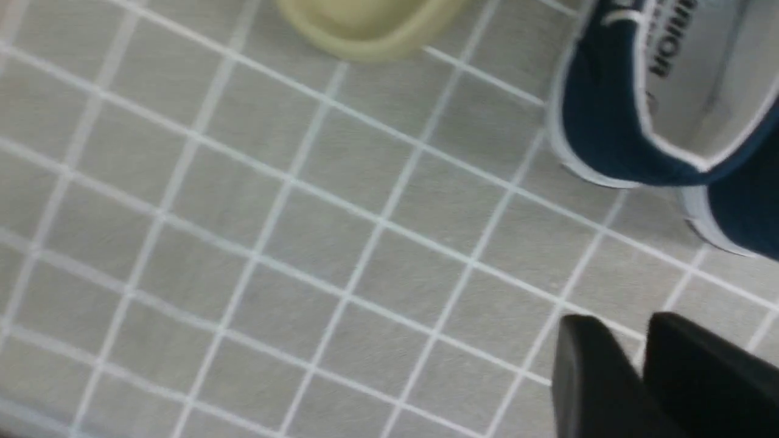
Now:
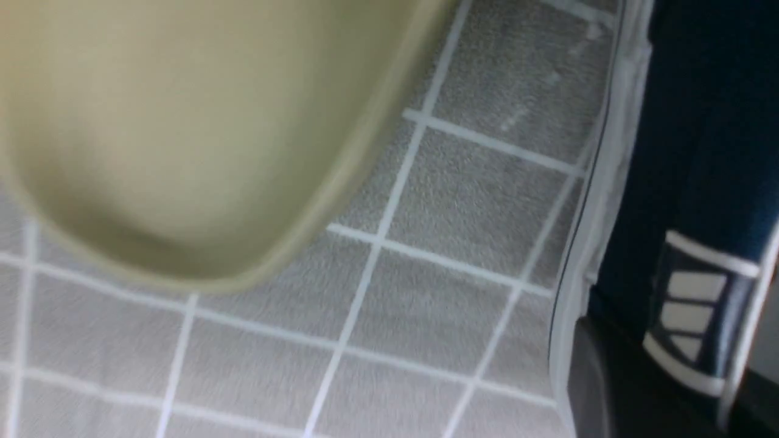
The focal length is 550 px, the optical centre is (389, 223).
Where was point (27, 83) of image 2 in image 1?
out of view
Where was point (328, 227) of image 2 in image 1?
[426, 49]
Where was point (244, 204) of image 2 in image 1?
[379, 4]
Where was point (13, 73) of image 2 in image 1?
out of view
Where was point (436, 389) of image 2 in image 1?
[488, 193]
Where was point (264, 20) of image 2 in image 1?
out of view
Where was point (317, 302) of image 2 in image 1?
[409, 108]
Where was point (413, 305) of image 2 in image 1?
[478, 118]
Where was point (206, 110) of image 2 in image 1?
out of view
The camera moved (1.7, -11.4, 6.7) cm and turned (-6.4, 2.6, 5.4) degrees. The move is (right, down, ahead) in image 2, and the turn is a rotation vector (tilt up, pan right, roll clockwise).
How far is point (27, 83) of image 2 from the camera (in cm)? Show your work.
Match in image 1: out of view, so can't triangulate
Estimated depth: about 13.4 cm
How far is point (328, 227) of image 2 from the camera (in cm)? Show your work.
Match in image 1: (426, 49)
Lens distortion: small
Corrected for the turn = (426, 49) rotated by (6.4, -2.6, -5.4) degrees = (382, -23)
Shift in y = -23 - 227 = -250 px
Pixels from centre = -23 - 223 = -246 px
Depth = (focal length * move down - pixels from centre * move ahead) / shift = (550 * (-11.4) - (-246) * 6.7) / (-250) = (-6270 - (-1648.2)) / (-250) = -4621.8 / (-250) = 18.5 cm
